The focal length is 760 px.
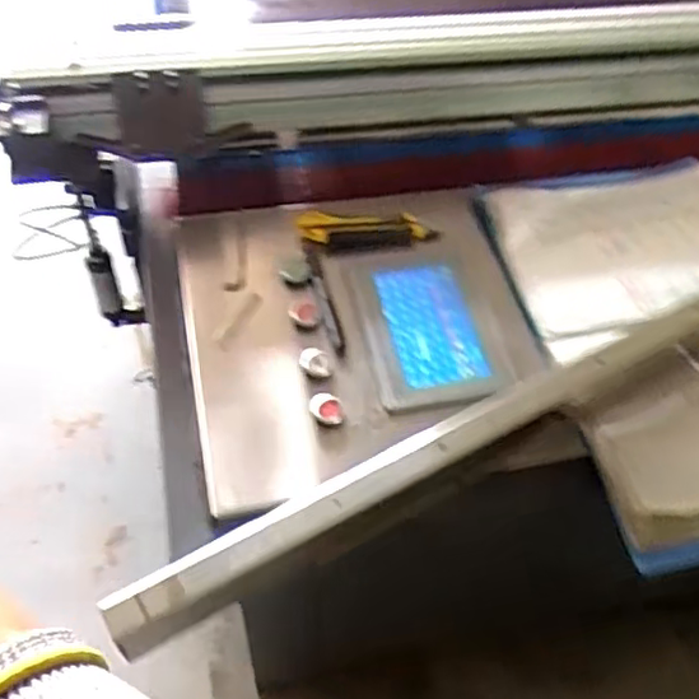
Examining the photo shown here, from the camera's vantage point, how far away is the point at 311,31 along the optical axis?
89.4 centimetres

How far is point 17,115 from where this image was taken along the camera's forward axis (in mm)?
795

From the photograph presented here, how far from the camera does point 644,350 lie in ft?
2.226

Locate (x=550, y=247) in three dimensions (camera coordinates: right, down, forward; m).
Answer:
(0.225, -0.112, 0.858)

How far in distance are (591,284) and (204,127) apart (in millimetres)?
474

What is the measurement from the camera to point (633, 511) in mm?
653

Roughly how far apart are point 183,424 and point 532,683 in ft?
2.862

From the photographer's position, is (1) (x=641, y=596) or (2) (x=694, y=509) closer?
(2) (x=694, y=509)

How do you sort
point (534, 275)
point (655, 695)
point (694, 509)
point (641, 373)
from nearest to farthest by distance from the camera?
point (694, 509) → point (641, 373) → point (534, 275) → point (655, 695)

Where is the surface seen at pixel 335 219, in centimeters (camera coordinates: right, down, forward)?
(-1.6, -14.3, 85.9)

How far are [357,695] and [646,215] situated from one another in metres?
0.865

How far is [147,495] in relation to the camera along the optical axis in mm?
1425

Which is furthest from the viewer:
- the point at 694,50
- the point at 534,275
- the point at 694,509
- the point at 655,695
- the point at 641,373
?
the point at 655,695

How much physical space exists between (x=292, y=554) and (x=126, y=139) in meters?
0.571

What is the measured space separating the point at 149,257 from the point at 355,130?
0.950ft

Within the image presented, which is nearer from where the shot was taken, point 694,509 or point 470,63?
point 694,509

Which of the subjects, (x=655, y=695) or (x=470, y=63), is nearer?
(x=470, y=63)

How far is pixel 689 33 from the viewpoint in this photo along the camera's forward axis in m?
0.933

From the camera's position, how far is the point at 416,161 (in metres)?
0.947

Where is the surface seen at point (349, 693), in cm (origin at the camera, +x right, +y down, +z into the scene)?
(-0.1, 57.2, 121.7)

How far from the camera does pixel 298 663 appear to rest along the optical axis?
1208 millimetres

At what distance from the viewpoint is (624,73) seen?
94.6 centimetres

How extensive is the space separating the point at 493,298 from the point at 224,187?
1.124 ft
